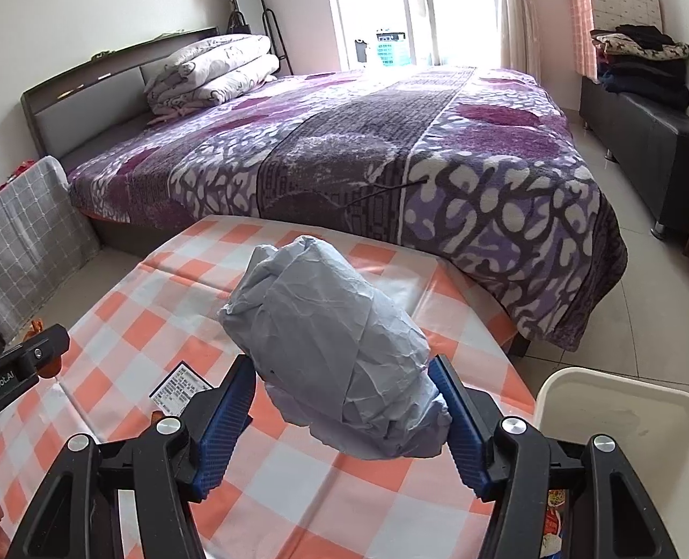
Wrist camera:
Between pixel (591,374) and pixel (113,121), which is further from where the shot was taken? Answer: pixel (113,121)
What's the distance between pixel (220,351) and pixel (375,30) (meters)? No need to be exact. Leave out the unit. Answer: 2.62
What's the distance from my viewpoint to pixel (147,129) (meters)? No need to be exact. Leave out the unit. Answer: 1.46
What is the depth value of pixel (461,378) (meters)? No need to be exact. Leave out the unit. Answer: 0.28
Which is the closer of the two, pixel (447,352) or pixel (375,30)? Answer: pixel (447,352)
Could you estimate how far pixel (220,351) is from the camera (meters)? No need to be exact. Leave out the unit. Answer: 0.33
